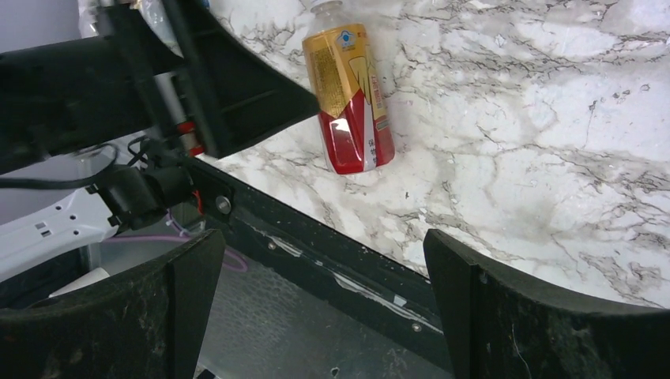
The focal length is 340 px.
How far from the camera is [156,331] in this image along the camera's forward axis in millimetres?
91

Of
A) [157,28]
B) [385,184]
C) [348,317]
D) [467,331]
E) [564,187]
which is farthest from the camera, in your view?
[348,317]

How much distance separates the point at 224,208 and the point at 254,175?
8.7 cm

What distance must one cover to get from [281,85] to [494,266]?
166 millimetres

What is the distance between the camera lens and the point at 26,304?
0.73 m

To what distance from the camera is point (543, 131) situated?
32.2 cm

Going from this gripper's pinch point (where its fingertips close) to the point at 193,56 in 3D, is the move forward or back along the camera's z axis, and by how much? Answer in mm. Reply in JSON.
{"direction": "forward", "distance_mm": 21}

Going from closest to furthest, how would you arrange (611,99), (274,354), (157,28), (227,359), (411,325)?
(157,28), (611,99), (411,325), (274,354), (227,359)

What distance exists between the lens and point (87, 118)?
178mm

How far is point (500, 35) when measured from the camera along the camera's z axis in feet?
1.02

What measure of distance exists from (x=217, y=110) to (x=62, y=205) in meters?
0.35

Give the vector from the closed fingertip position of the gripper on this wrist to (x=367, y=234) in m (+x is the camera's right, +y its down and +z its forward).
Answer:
(0.046, 0.037, 0.301)

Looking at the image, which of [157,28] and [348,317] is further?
[348,317]

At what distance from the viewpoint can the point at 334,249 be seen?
48.5 cm

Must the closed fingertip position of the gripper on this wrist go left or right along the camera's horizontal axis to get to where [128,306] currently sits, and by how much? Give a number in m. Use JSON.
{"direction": "left", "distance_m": 0.042}

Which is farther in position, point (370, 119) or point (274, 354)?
point (274, 354)

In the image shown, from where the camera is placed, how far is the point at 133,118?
0.633ft

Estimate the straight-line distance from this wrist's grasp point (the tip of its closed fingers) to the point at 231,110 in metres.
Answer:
0.09

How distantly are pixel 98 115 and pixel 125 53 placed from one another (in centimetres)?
3.6

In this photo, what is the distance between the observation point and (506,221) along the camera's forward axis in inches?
14.44

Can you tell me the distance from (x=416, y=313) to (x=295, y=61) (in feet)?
1.18

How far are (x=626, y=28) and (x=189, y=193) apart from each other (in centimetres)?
55.7

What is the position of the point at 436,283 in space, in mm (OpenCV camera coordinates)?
(38, 36, 133)

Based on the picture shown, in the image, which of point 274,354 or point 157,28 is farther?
point 274,354

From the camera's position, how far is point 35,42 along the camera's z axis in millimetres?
547

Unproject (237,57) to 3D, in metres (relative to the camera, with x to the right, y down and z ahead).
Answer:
(-0.057, -0.076, 0.193)

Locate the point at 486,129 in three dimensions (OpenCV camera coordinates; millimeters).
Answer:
(150, -62, 344)
